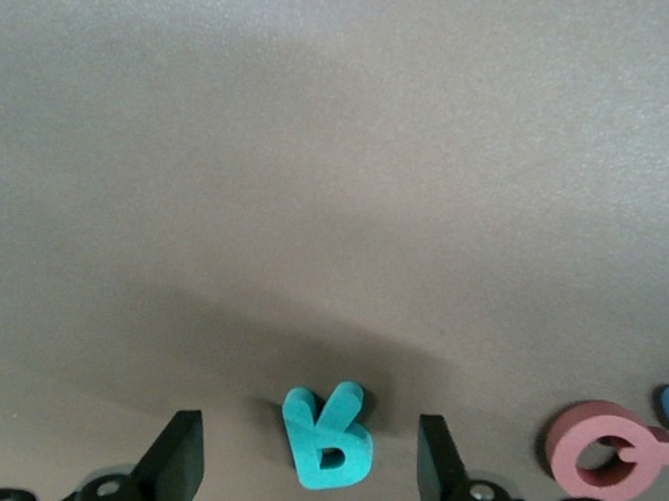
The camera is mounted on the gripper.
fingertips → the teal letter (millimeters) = 8
